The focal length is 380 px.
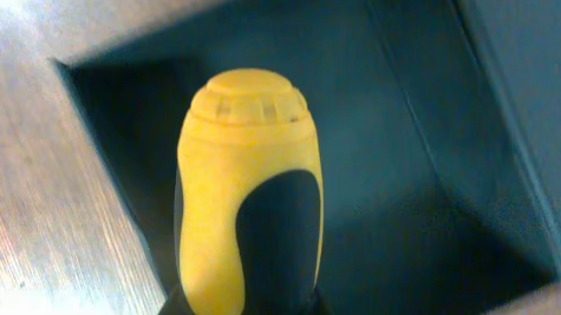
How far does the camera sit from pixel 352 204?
266 mm

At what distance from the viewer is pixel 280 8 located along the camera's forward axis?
25.0cm

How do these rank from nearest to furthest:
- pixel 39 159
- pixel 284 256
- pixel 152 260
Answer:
1. pixel 284 256
2. pixel 152 260
3. pixel 39 159

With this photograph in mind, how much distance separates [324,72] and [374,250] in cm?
12.7

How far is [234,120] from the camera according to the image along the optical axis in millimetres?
66

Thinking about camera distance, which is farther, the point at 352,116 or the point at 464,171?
the point at 352,116

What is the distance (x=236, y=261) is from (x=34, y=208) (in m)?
0.236

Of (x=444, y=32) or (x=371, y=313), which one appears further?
(x=371, y=313)

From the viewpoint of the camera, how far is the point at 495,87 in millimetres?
189

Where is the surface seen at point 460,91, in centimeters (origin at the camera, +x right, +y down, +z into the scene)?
(9.4, -3.5, 21.0)

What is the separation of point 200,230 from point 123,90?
7.77 inches

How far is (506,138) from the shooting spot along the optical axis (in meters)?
0.195

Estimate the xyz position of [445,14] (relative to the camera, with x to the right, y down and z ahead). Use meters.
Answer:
(0.079, -0.069, 0.192)

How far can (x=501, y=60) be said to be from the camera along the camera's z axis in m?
0.190

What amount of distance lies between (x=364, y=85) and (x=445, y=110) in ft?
0.183

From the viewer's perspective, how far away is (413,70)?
0.242 m

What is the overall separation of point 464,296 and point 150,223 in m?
0.177

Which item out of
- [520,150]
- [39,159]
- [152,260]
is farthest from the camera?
[39,159]

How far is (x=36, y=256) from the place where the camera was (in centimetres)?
24.2

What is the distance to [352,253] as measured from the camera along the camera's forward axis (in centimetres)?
26.8

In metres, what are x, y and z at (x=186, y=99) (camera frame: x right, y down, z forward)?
(-0.062, -0.038, 0.247)

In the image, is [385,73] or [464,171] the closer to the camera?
[464,171]

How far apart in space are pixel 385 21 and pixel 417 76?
4.0cm
